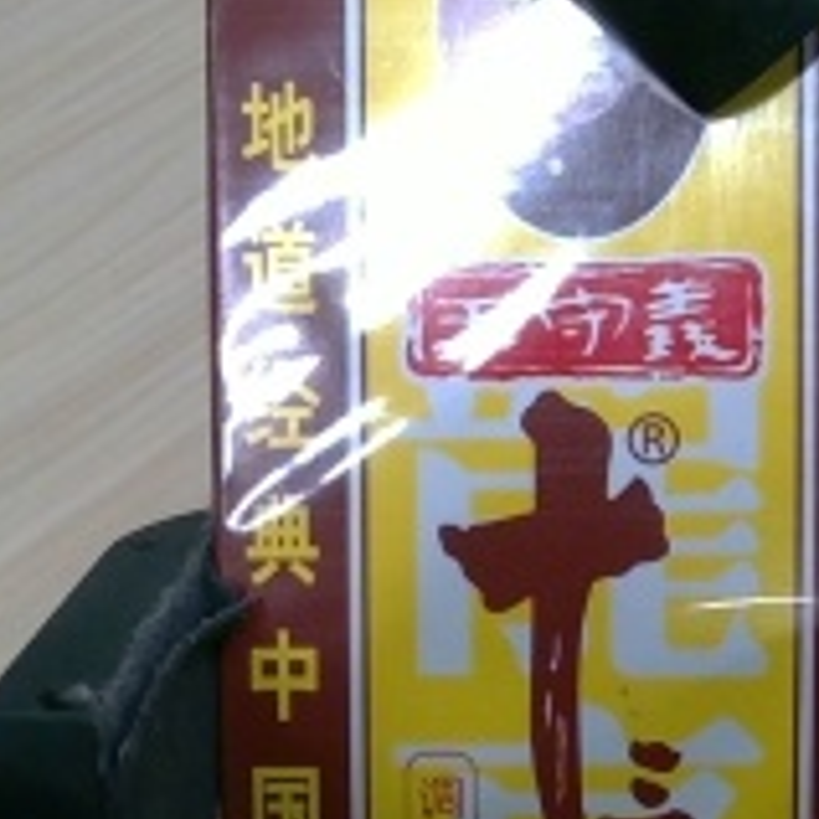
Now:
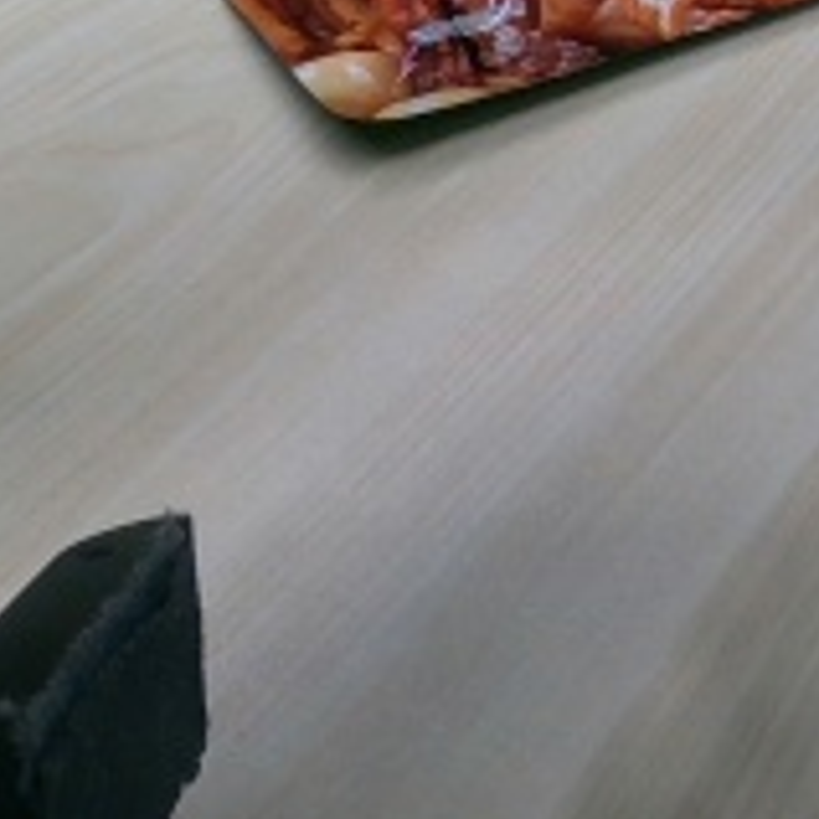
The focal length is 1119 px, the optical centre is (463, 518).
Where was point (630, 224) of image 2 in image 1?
out of view
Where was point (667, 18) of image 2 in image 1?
out of view
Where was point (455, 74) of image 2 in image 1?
hidden
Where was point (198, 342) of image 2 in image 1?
hidden
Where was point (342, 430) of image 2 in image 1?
hidden
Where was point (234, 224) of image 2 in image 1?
hidden
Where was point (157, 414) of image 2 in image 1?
hidden
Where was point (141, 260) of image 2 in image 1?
hidden
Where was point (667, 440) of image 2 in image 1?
out of view
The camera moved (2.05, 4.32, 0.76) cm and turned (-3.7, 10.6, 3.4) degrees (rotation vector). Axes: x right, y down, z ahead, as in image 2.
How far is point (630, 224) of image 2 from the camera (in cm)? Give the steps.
Same point in image 1: out of view, so can't triangulate
Depth ≈ 20.0 cm
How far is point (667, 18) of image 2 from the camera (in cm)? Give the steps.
Same point in image 1: out of view, so can't triangulate
Depth ≈ 22.3 cm
